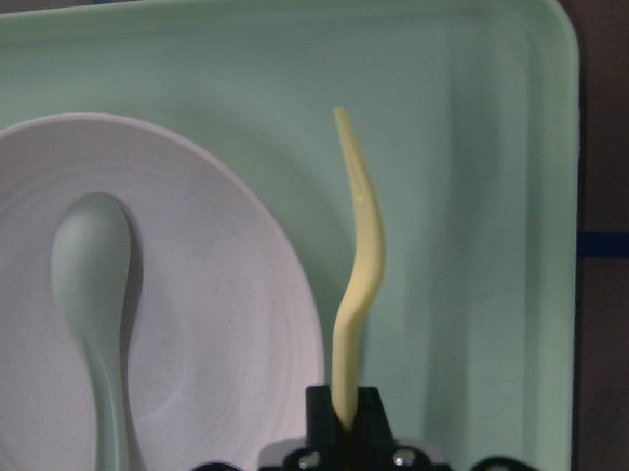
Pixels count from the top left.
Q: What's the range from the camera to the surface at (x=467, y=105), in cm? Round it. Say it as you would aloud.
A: twenty centimetres
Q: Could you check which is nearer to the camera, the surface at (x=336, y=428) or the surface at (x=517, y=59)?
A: the surface at (x=336, y=428)
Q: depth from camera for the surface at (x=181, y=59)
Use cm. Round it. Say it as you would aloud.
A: twenty-two centimetres
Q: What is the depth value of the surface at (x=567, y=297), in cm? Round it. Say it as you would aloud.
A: nineteen centimetres
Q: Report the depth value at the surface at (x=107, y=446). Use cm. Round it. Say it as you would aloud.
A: twenty-two centimetres
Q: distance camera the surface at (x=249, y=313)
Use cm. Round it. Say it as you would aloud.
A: twenty-one centimetres
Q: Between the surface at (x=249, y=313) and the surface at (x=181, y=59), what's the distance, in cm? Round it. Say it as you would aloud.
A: eleven centimetres
